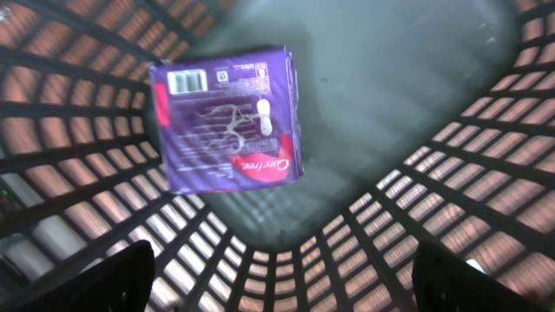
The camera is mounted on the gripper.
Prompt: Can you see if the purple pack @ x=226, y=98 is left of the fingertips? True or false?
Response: True.

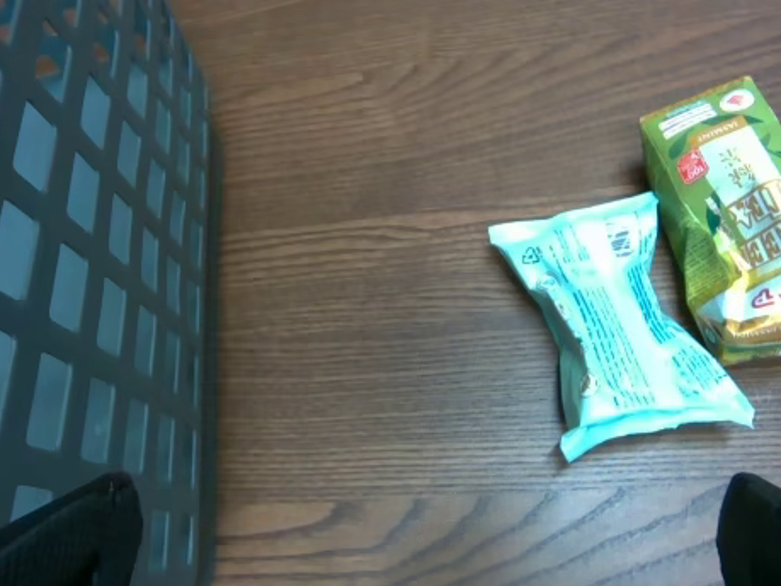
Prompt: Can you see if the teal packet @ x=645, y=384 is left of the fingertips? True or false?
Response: False.

